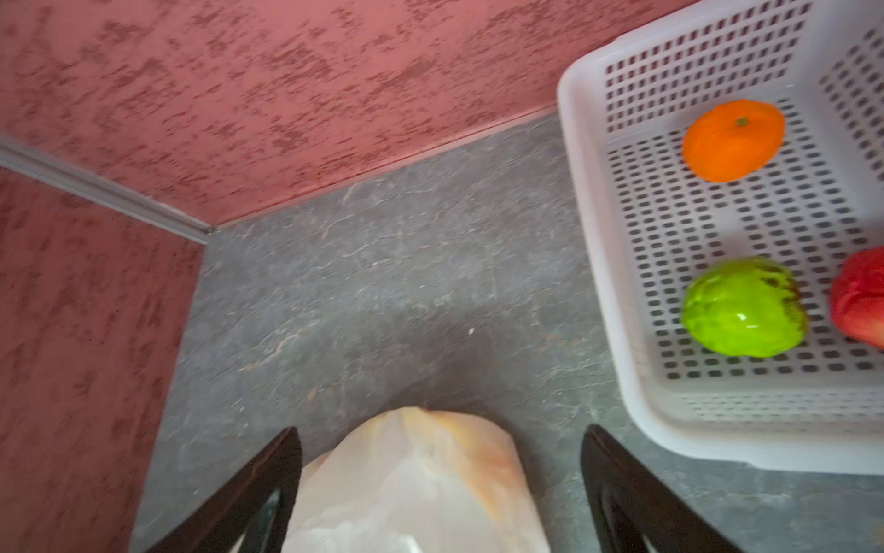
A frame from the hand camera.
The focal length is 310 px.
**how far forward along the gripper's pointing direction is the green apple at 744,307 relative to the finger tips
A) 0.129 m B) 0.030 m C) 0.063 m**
A)

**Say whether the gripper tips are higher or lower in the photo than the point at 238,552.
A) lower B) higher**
B)

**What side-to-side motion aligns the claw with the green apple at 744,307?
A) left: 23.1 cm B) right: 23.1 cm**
B)

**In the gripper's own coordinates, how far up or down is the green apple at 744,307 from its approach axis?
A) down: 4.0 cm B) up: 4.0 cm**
A)

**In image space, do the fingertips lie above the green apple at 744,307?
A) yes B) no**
B)

